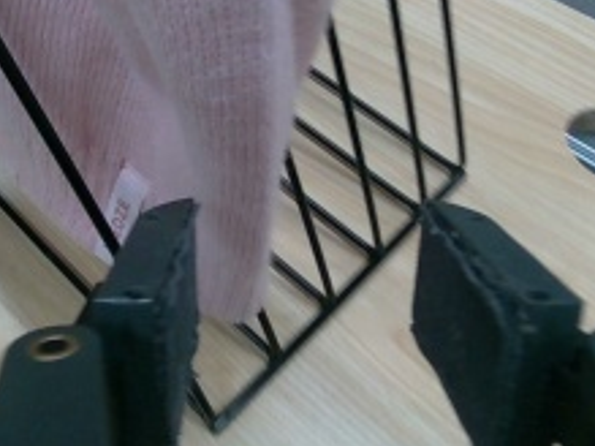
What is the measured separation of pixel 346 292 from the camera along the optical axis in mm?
236

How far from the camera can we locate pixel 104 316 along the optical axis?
70mm

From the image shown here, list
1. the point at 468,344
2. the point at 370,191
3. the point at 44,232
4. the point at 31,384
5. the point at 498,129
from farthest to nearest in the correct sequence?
the point at 498,129 > the point at 370,191 > the point at 44,232 > the point at 468,344 > the point at 31,384

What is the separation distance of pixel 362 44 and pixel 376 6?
3.4 cm

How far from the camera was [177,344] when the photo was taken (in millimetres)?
77

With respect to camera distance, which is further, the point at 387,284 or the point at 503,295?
the point at 387,284

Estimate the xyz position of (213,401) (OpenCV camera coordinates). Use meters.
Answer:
(-0.030, 0.063, 0.211)

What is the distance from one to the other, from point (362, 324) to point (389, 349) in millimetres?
14

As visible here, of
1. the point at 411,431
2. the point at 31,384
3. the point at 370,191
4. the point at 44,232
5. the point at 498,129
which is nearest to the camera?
the point at 31,384

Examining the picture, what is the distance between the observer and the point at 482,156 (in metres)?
0.29

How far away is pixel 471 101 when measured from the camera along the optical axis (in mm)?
304

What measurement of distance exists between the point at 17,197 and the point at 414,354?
0.18 meters

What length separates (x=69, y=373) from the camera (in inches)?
2.47

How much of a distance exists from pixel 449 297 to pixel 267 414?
140mm

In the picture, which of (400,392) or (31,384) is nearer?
(31,384)

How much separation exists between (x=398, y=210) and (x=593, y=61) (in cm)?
15.8

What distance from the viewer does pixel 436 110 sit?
0.30m

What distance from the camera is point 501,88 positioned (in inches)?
12.27

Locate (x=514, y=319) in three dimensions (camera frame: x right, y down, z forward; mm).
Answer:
(26, 12, 73)

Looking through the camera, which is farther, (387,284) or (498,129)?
(498,129)

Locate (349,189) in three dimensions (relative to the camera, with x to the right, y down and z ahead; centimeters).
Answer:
(2.3, -1.5, 26.6)

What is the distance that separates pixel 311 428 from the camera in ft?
0.69

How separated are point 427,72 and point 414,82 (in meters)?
0.01
